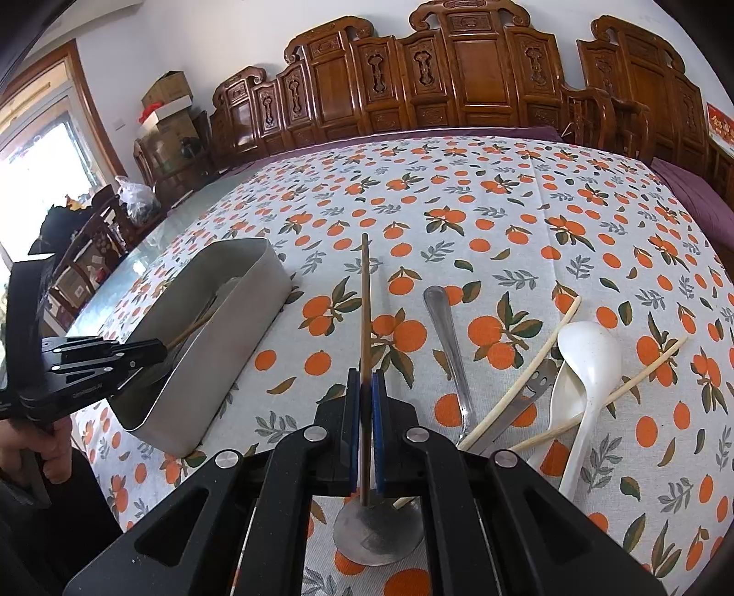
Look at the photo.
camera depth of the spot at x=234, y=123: 1434 mm
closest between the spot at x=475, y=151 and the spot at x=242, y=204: The spot at x=475, y=151
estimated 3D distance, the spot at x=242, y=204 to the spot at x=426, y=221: 425 mm
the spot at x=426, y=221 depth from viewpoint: 297 mm
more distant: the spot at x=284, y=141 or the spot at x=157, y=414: The spot at x=284, y=141
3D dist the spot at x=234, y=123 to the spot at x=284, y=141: 499 mm
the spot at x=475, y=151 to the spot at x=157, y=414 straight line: 571 mm
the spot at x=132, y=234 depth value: 1263 mm
